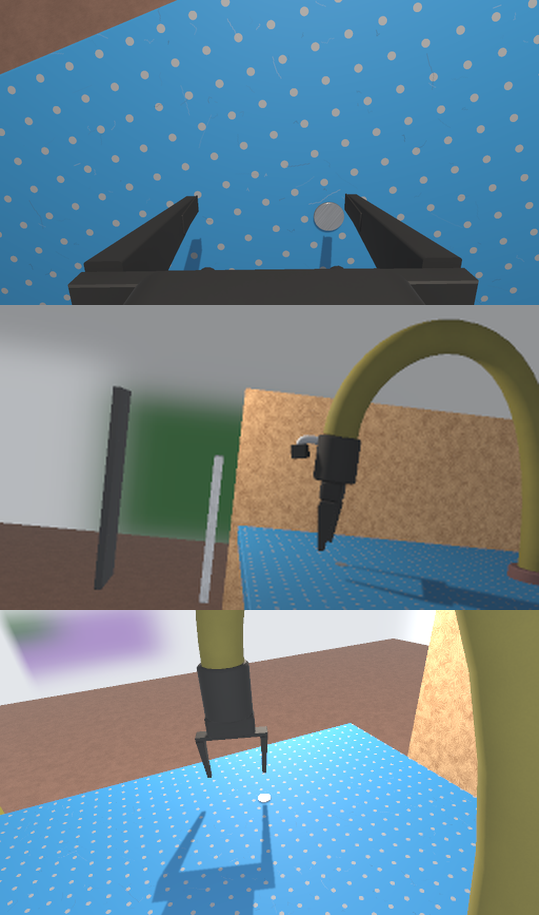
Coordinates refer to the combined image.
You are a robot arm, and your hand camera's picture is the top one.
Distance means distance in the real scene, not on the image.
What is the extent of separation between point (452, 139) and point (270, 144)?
0.123m

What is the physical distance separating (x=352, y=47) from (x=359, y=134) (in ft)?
0.185

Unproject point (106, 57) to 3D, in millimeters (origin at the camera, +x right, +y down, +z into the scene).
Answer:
(-105, -61, 163)

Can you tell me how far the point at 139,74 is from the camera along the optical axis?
0.541ft

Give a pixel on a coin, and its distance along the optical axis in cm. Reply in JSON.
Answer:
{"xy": [329, 216], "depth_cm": 18.1}

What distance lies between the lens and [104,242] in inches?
7.47

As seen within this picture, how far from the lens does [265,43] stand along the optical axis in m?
0.160

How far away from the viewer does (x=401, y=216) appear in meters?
0.183

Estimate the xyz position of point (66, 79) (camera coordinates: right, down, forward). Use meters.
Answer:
(-0.133, -0.048, 0.166)

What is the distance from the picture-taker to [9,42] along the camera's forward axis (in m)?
1.042

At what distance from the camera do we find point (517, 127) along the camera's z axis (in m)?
0.169

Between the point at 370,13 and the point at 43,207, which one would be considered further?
the point at 43,207

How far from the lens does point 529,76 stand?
0.532 ft

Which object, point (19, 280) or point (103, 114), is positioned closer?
point (103, 114)

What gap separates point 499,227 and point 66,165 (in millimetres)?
313

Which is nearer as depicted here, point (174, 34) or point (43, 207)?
point (174, 34)

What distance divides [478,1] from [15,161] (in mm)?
323

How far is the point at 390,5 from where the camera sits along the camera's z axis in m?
0.155
